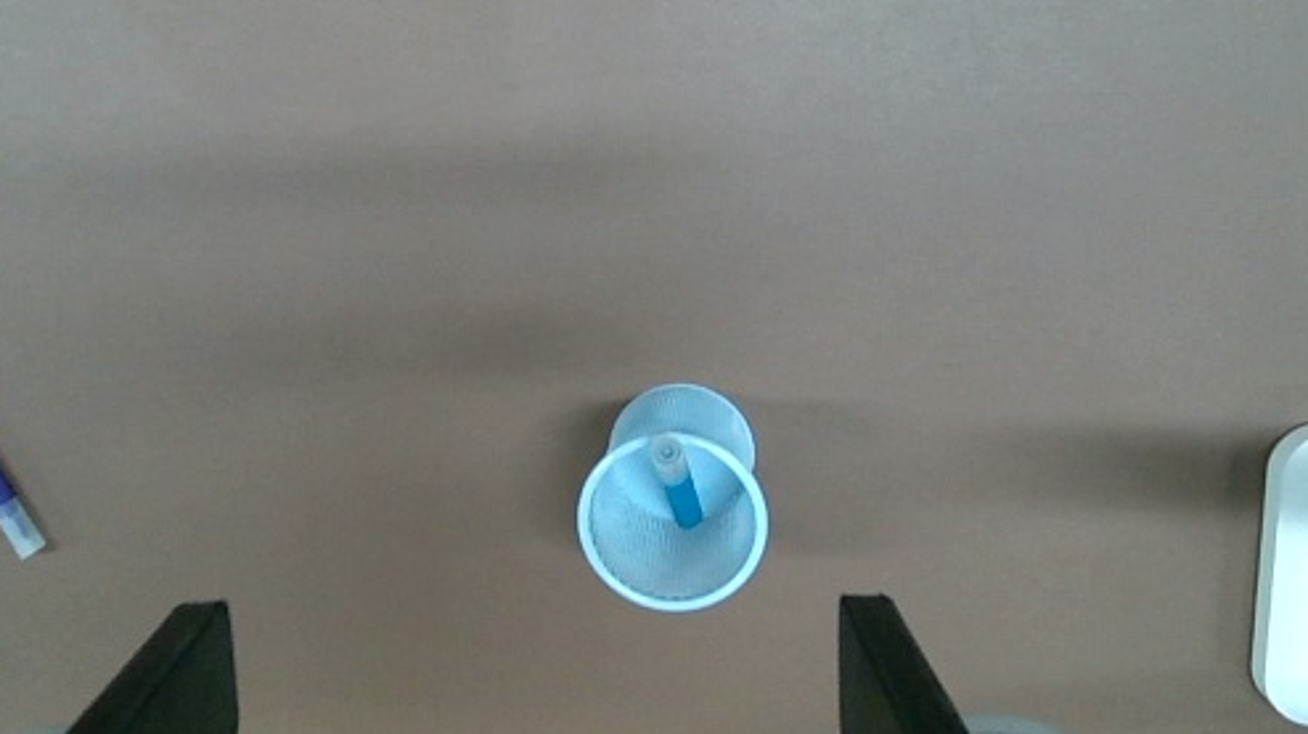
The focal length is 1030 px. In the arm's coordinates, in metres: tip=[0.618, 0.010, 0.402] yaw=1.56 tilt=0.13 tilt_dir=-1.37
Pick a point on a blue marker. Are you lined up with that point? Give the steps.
Blue marker: at (676, 483)
Where the gripper would land: (670, 243)
Gap right in the image ≈ 0.003 m
Gap up in the image ≈ -0.131 m
Image right, in the arm's axes = (cos(yaw), sin(yaw)) = (cos(1.56), sin(1.56)) = (0.011, 1.000)
Image up, in the arm's axes = (-sin(yaw), cos(yaw)) = (-1.000, 0.011)
Move = gap right × image right + gap up × image up = 0.003 × (0.011, 1.000) + (-0.131) × (-1.000, 0.011) = (0.131, 0.002) m
Goal = tip + move = (0.618, 0.010) + (0.131, 0.002) = (0.749, 0.012) m
Length of the move = √(0.131² + 0.002²) = 0.131 m
Lined up (within 0.02 m)? 0.131 ≥ 0.02, so no
